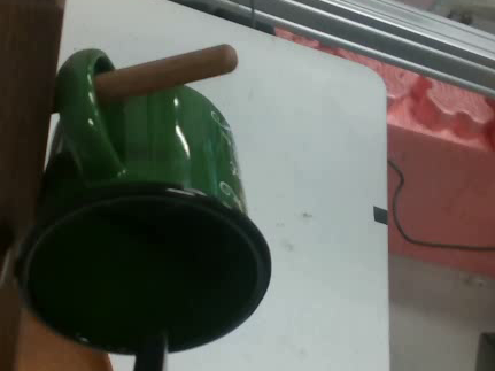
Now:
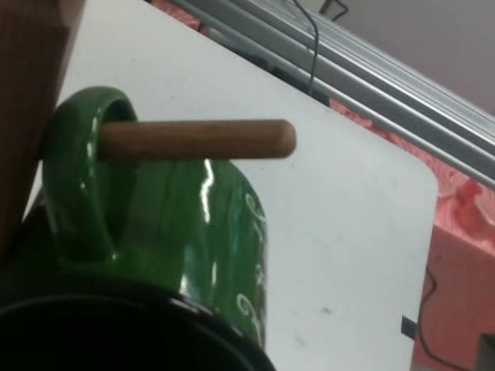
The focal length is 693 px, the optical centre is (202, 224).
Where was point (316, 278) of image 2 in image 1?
[292, 190]
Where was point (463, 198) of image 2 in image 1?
[417, 95]
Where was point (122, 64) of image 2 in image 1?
[77, 35]
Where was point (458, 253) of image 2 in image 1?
[422, 147]
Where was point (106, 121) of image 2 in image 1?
[96, 73]
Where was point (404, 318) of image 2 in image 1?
[375, 208]
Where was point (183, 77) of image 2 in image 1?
[135, 35]
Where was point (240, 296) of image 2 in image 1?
[222, 183]
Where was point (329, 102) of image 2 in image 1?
[274, 31]
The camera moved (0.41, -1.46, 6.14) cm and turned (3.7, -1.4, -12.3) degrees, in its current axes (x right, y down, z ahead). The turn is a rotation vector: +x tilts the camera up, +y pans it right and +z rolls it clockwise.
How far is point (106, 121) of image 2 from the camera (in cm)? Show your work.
Same point in image 1: (96, 73)
Lens distortion: small
With the camera's turn undone = (96, 73) rotated by (-3.7, 1.4, 12.3) degrees = (144, 102)
Shift in x = 144 − 106 = 38 px
Pixels from centre = 144 − 202 = -58 px
Depth = (focal length × move right − pixels from centre × move ahead) / shift = (693 × 0.41 − (-58) × 6.14) / 38 = (284.13 − (-356.12)) / 38 = 640.25 / 38 = 16.8 cm
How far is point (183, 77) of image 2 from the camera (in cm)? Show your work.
Same point in image 1: (135, 35)
Lens distortion: small
With the camera's turn undone = (135, 35) rotated by (-3.7, 1.4, 12.3) degrees = (189, 74)
Shift in x = 189 − 183 = 6 px, too small to triangulate
Estimated depth ≈ 63.9 cm
